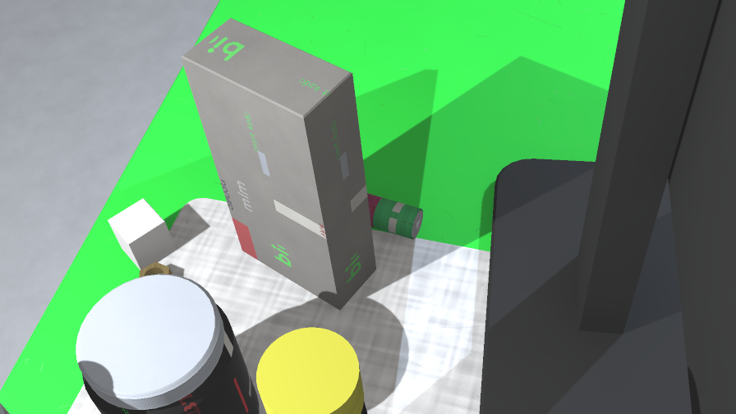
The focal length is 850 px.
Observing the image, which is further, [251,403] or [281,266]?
[281,266]

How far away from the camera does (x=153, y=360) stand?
40.5cm

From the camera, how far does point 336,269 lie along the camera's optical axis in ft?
1.653

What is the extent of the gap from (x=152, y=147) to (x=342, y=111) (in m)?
0.258

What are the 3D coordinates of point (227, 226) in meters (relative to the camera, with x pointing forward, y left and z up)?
(0.585, 0.096, -0.013)

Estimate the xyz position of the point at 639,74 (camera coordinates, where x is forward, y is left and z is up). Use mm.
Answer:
(348, -111, 54)

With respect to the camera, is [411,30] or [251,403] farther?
[411,30]

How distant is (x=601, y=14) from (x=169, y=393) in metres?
0.481

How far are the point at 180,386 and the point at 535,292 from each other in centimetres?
22.7

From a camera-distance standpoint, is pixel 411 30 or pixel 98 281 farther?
pixel 411 30

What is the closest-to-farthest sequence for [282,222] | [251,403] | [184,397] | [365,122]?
[184,397] < [251,403] < [282,222] < [365,122]

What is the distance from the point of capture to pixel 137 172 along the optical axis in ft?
2.052

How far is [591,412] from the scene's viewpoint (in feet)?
1.533

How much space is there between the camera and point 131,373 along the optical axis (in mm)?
402

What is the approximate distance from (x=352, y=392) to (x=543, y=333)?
0.282m

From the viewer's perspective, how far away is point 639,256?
43.9cm

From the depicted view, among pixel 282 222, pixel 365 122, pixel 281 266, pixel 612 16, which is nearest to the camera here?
pixel 282 222

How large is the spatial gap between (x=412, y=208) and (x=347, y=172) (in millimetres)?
104

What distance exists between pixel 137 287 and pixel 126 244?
0.122 meters

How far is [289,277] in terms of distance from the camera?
0.549 meters

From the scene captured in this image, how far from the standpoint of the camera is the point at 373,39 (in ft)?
2.304

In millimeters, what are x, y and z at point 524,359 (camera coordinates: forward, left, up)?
(491, -90, -88)

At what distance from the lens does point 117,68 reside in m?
1.796
